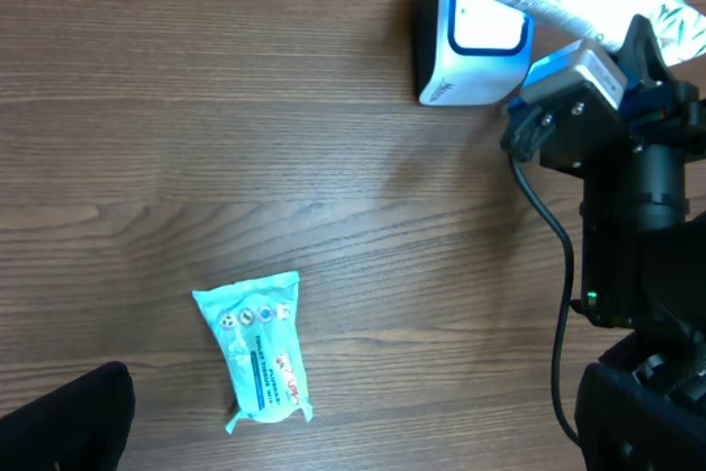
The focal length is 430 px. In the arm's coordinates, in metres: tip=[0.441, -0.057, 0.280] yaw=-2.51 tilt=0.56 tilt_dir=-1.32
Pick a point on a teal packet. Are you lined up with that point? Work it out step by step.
Teal packet: pixel (249, 308)
Spot straight below the gripper: (274, 295)
Gap right in the picture ≈ -0.020 m
Gap up in the picture ≈ -0.010 m
Picture right, in the arm's axes = (cos(yaw), sin(yaw)) = (cos(-2.51), sin(-2.51)) = (-0.807, -0.590)
Picture up, in the arm's axes = (-sin(yaw), cos(yaw)) = (0.590, -0.807)
Move = gap right × picture right + gap up × picture up = -0.020 × (-0.807, -0.590) + (-0.010) × (0.590, -0.807) = (0.010, 0.020) m
Goal = tip + move = (0.441, -0.057) + (0.010, 0.020) = (0.451, -0.037) m
Length of the move = √(0.010² + 0.020²) = 0.022 m
Lined up (within 0.02 m)? 0.022 ≥ 0.02, so no
